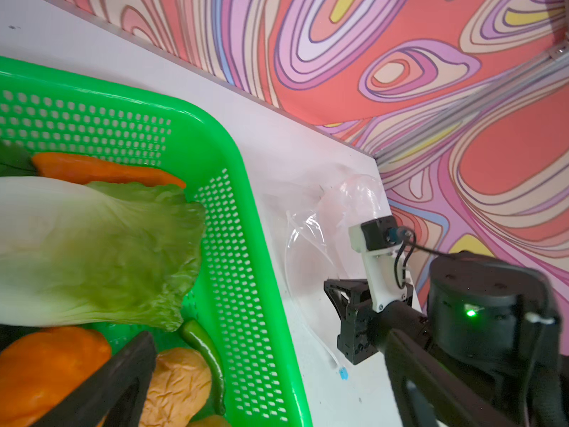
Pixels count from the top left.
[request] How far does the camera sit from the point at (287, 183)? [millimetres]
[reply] 465
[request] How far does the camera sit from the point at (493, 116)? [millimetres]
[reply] 626
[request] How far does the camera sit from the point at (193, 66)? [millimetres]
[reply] 424
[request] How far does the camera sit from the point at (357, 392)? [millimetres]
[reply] 404
